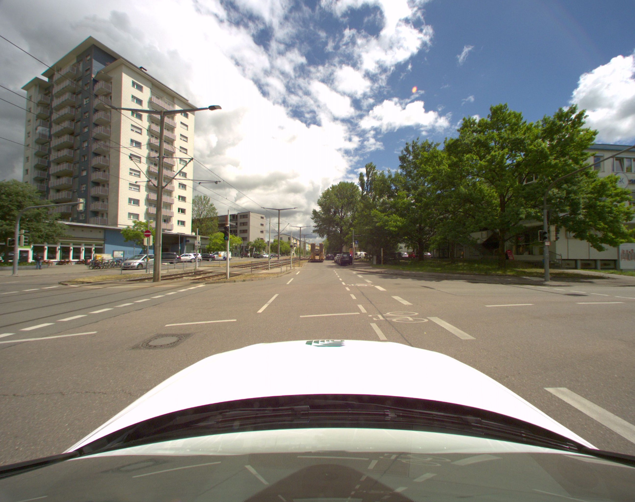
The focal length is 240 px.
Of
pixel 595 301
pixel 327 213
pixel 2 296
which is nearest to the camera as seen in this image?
pixel 595 301

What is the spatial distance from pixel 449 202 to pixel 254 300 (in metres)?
15.7

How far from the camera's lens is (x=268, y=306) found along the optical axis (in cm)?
698

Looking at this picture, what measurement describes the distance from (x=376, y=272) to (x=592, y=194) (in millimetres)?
12945

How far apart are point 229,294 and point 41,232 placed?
31.1 meters

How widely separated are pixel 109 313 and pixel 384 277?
1332cm

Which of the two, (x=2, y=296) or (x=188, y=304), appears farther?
(x=2, y=296)

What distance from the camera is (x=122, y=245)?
40.3m

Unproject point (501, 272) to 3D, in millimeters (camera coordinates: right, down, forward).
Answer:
(12641, 1584, 16738)

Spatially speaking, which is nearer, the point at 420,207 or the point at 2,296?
the point at 2,296

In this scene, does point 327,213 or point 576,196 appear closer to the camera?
point 576,196

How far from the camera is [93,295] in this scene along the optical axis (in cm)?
905

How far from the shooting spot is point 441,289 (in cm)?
1012

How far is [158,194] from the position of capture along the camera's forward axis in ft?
43.5

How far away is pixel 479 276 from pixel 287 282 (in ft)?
40.1

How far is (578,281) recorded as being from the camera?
42.4 ft

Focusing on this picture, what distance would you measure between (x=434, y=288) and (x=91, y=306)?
1252cm

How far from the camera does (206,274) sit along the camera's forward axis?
66.0 feet

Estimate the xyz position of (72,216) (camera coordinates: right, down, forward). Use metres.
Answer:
(-49.14, -6.41, 46.79)

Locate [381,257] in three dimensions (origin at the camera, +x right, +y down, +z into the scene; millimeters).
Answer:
(7168, 882, 28722)

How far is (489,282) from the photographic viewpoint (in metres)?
12.8

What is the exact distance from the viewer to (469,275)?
631 inches

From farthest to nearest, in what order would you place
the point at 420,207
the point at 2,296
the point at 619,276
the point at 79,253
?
the point at 79,253 → the point at 420,207 → the point at 619,276 → the point at 2,296
